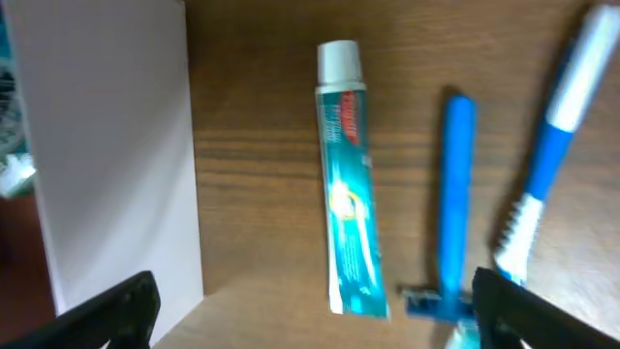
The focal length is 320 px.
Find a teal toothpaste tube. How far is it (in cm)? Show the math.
Position in the image: (348, 205)
Endpoints: (331, 42), (359, 315)
Apparent size = √((359 - 331)² + (315 - 42)²) = 274 px
True size ≈ 14.7 cm
Depth = focal length · true size / apparent size = 320 · 14.7 / 274 = 17.2 cm
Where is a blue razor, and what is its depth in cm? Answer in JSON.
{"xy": [454, 205], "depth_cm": 15.1}
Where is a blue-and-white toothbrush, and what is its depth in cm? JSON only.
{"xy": [557, 145], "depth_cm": 13.6}
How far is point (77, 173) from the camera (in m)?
0.13
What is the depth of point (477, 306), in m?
0.09
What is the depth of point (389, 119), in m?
0.16
